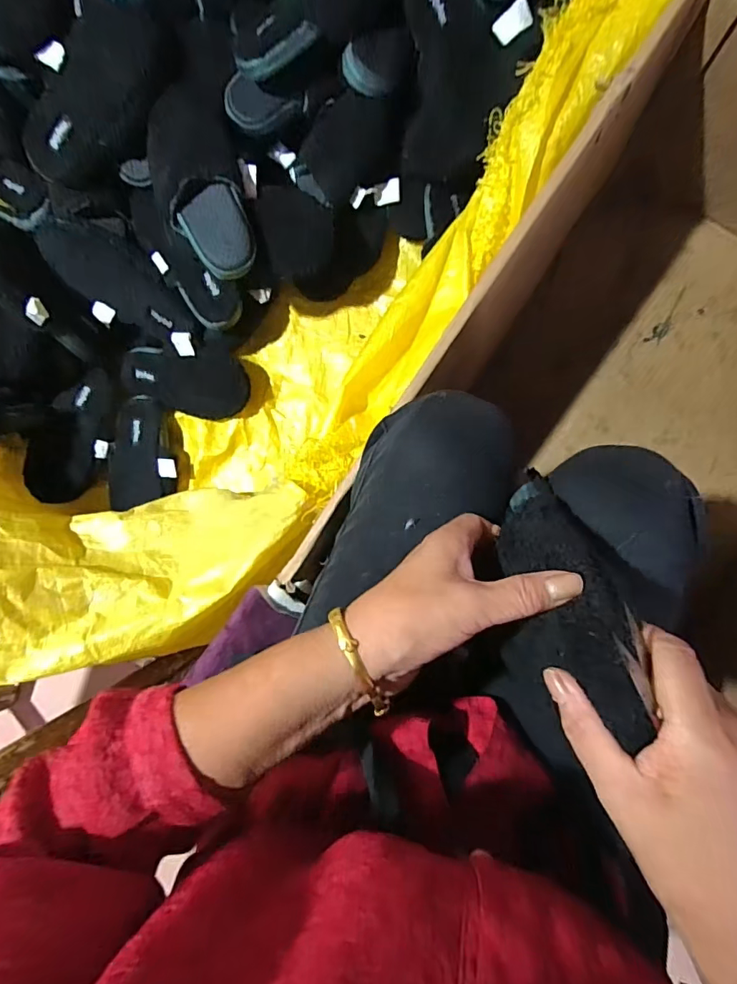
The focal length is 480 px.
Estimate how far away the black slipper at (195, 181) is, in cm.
60.1
